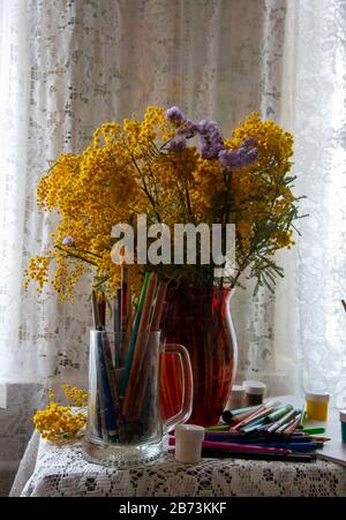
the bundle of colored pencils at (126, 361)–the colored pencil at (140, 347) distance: 2.2 centimeters
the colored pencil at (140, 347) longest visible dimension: 15.9 centimeters
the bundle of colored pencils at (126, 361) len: 18.7 centimeters
